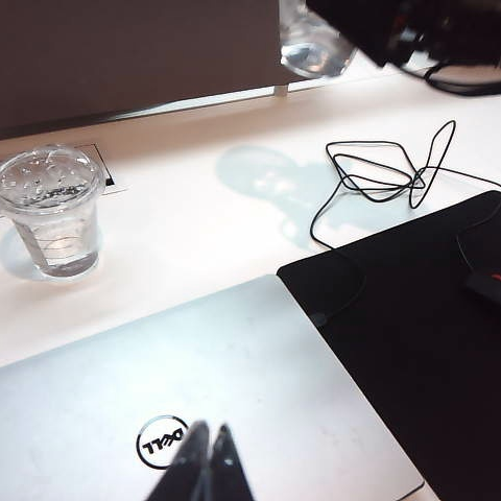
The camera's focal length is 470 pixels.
the laptop located at column 86, row 420 fingertip range:
31 cm
